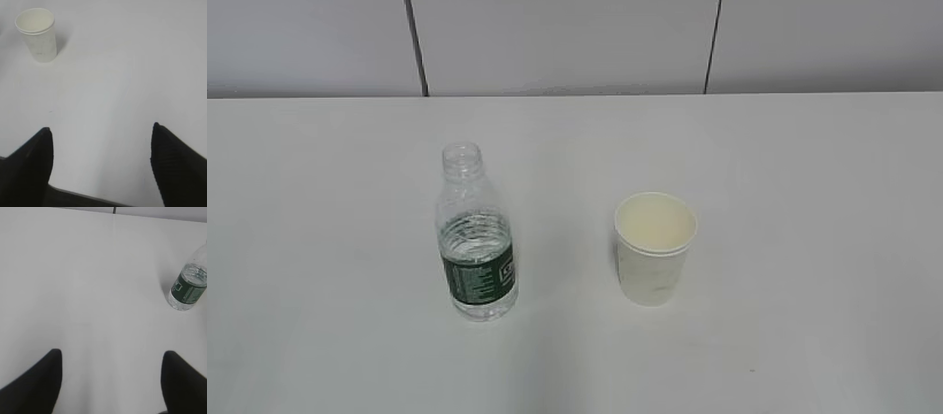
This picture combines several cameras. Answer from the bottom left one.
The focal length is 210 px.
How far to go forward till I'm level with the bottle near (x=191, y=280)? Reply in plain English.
Projected onto the approach axis, the distance from the fingertips to the bottle near (x=191, y=280) comes to 10.3 in.
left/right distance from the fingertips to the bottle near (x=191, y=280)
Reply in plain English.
Laterally, the bottle near (x=191, y=280) lies away from the gripper tips by 5.4 in right.
